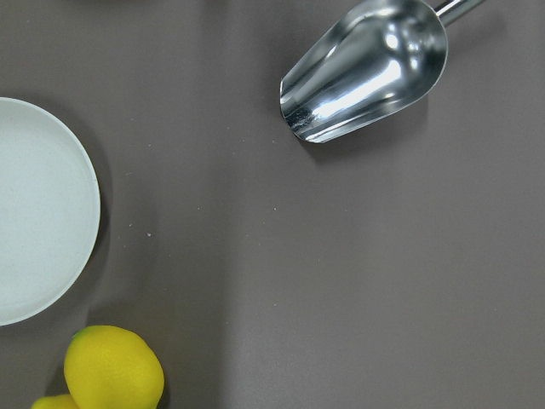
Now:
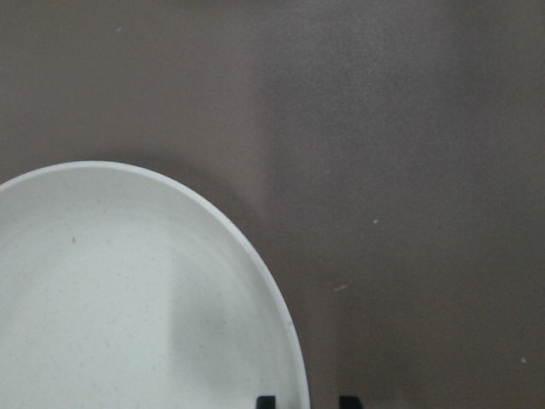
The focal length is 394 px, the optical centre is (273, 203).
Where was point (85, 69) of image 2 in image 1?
[6, 41]
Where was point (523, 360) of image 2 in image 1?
[199, 207]
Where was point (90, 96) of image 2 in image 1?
[8, 58]
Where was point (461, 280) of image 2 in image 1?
[181, 174]
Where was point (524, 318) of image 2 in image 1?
[202, 191]
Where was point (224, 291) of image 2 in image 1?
[73, 169]
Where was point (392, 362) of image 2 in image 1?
[146, 205]
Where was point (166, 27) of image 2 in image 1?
[56, 26]
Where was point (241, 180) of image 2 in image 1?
[88, 117]
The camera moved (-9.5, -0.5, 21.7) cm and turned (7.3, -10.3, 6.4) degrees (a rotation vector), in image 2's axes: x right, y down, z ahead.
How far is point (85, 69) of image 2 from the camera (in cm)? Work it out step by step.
Match in image 1: (6, 41)
Lens distortion: small
Without the rotation = (6, 41) rotated by (-7.3, 10.3, -6.4) degrees = (95, 132)
Parallax in y = 132 − 69 = 63 px
Pixels from centre = 132 − 203 = -71 px
Depth = (focal length × move down − pixels from centre × move ahead) ÷ parallax = (394 × (-0.5) − (-71) × 21.7) ÷ 63 = (-197 − (-1540.7)) ÷ 63 = 1343.7 ÷ 63 = 21.3 cm
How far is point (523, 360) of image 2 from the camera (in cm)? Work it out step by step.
Match in image 1: (199, 207)
Lens distortion: small
Without the rotation = (199, 207) rotated by (-7.3, 10.3, -6.4) degrees = (274, 261)
Parallax in x = 274 − 523 = -249 px
Pixels from centre = 274 − 273 = 1 px
Depth = (focal length × move right − pixels from centre × move ahead) ÷ parallax = (394 × (-9.5) − 1 × 21.7) ÷ (-249) = (-3743 − 21.7) ÷ (-249) = -3764.7 ÷ (-249) = 15.1 cm
